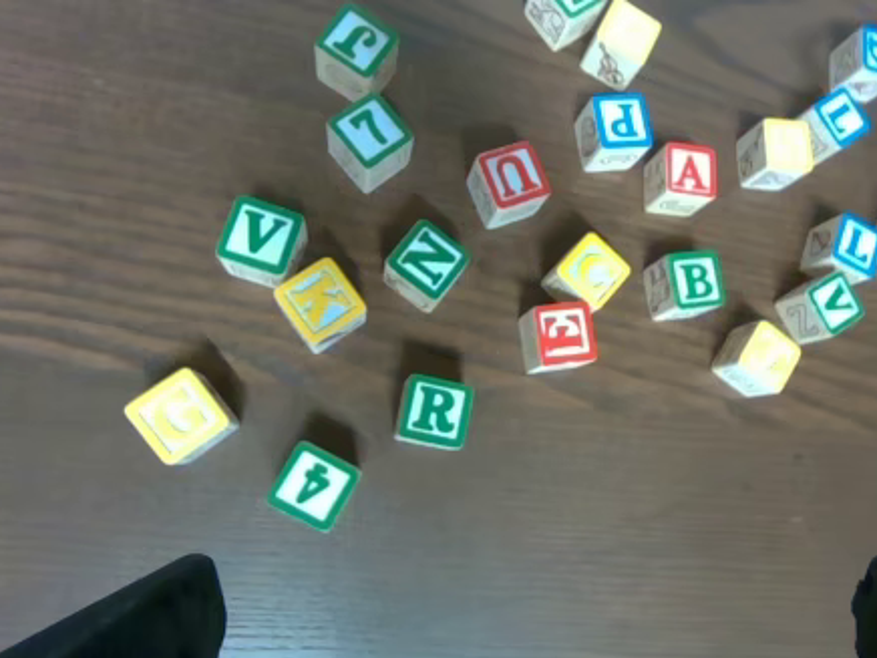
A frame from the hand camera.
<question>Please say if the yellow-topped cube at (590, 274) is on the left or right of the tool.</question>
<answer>Right</answer>
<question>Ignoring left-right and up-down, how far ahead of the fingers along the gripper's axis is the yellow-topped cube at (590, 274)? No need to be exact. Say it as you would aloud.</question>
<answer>Twenty-four centimetres</answer>
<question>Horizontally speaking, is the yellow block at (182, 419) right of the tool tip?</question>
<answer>Nope</answer>
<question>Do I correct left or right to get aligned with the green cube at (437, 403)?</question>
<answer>Left</answer>
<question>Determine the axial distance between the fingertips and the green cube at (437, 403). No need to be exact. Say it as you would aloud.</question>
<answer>Nineteen centimetres</answer>
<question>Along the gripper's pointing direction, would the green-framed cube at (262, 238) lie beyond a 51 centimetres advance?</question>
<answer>Nope</answer>
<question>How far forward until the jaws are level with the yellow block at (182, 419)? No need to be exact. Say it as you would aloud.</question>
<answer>Sixteen centimetres</answer>
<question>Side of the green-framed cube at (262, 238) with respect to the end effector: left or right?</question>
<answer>Left</answer>
